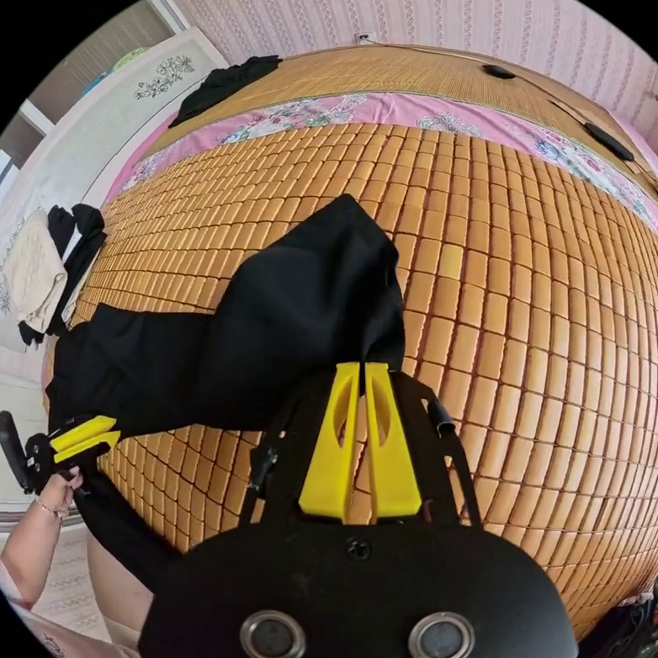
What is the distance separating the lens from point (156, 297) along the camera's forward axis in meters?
0.283

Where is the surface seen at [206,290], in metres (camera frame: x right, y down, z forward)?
(-0.140, -0.046, 0.252)

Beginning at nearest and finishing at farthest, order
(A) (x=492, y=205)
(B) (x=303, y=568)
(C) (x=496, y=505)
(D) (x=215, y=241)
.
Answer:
(B) (x=303, y=568), (C) (x=496, y=505), (A) (x=492, y=205), (D) (x=215, y=241)

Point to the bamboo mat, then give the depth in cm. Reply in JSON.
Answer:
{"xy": [543, 289], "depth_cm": 15.4}

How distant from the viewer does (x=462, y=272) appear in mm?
178

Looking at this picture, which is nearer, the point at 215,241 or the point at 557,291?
the point at 557,291

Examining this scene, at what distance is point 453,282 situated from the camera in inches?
6.98

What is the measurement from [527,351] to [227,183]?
435mm

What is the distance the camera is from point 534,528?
94 mm

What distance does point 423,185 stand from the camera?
0.219 meters

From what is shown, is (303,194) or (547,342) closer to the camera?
(547,342)

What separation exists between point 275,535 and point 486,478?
16.6 cm

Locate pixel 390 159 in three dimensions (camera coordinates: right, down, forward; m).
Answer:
(0.066, -0.209, 0.243)

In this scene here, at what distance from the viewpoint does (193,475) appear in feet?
0.635

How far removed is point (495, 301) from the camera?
163 millimetres

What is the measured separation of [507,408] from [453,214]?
185 mm

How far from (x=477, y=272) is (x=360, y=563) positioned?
212mm

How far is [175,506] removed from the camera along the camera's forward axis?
18.9cm
